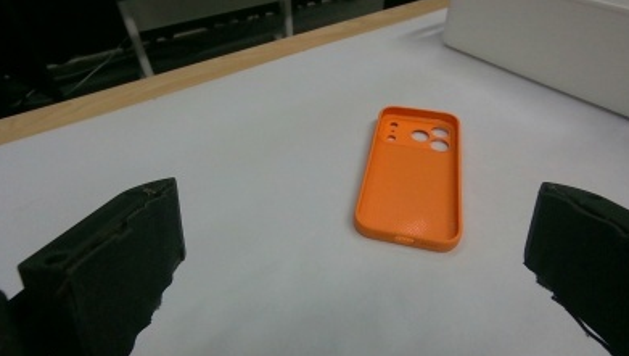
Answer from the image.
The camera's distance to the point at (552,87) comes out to thirty-eight centimetres.
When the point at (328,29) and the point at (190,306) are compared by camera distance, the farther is the point at (328,29).
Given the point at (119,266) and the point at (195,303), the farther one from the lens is the point at (195,303).
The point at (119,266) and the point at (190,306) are sixteen centimetres apart.
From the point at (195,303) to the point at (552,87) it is forty-two centimetres.
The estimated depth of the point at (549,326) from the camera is twenty centimetres.
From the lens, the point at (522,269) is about twenty-two centimetres away.
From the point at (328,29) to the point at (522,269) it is forty-eight centimetres.
